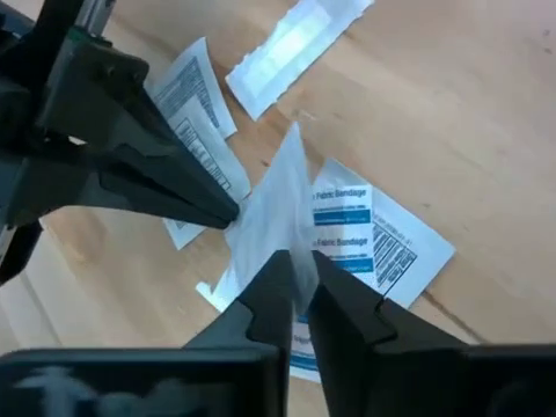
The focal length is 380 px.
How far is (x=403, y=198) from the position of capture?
4.61 inches

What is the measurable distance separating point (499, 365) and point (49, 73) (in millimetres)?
150

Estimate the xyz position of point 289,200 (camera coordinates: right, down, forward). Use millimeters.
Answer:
(4, -3, 129)

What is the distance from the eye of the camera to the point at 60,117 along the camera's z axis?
0.395ft

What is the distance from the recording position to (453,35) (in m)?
0.11

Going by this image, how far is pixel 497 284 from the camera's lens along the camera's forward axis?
10.2 cm

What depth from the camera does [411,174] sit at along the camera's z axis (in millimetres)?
116

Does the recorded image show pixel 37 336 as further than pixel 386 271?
Yes

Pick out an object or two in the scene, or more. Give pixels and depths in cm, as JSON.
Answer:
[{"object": "packet", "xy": [273, 209], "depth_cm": 13.4}]

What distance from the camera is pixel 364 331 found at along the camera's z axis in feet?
0.22

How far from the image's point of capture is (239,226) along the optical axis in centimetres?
15.3

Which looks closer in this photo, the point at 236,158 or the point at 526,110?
the point at 526,110

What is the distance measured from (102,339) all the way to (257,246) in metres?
0.13

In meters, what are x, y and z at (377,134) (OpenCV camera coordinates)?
(0.032, -0.024, 0.123)

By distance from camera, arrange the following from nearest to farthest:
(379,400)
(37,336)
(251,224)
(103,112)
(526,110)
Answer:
1. (379,400)
2. (526,110)
3. (103,112)
4. (251,224)
5. (37,336)

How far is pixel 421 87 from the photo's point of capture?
116mm

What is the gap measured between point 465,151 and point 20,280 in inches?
11.62
